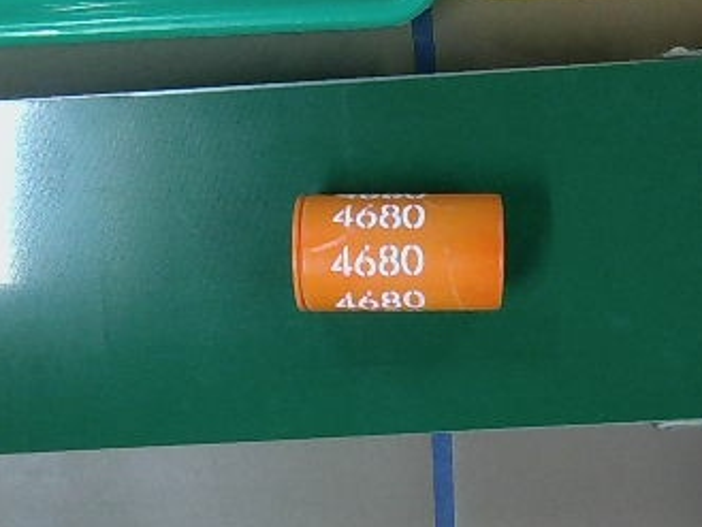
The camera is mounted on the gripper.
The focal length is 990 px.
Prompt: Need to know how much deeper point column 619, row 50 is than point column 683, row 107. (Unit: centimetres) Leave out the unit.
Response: 6.7

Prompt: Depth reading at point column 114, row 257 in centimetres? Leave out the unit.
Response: 42.5

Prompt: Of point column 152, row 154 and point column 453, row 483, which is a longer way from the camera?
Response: point column 453, row 483

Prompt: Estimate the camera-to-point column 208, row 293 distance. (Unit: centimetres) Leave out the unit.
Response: 42.3

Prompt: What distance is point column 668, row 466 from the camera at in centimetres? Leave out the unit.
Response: 48.3

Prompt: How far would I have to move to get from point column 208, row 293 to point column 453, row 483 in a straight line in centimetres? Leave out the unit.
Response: 16.3

